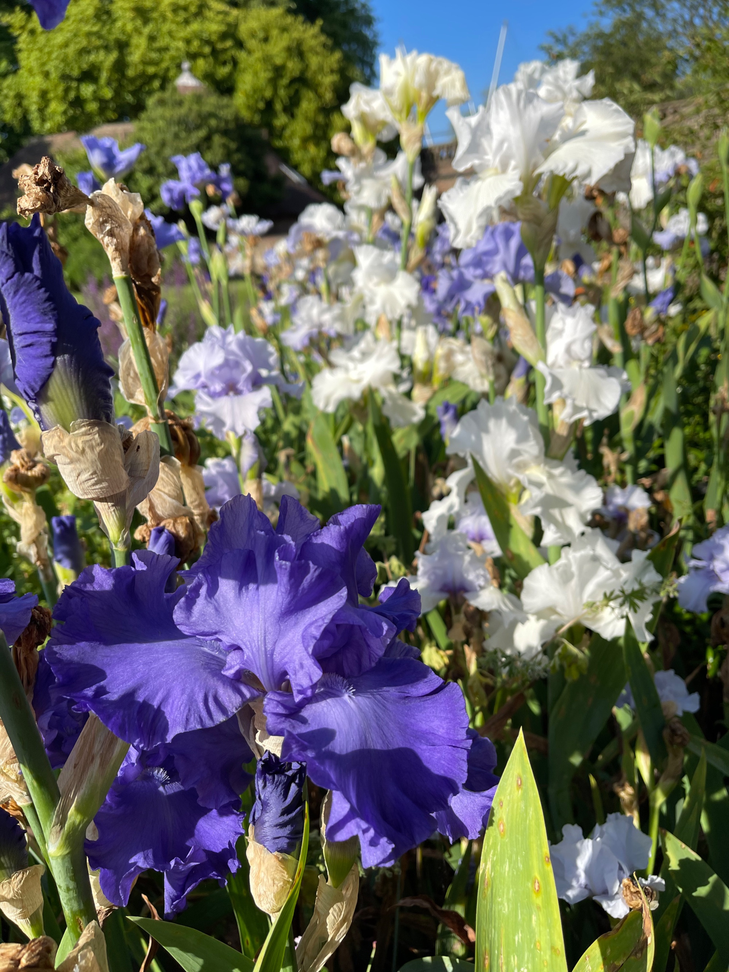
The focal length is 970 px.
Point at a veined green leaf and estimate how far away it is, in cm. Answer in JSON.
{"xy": [580, 720], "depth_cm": 52.6}
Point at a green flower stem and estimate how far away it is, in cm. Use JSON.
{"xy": [143, 362], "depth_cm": 38.9}
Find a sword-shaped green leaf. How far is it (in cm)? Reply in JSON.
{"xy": [506, 527], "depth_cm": 59.9}
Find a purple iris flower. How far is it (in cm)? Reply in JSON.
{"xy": [276, 659], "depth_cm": 30.3}
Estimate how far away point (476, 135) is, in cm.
59.9
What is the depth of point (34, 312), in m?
0.31
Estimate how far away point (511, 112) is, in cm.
58.0
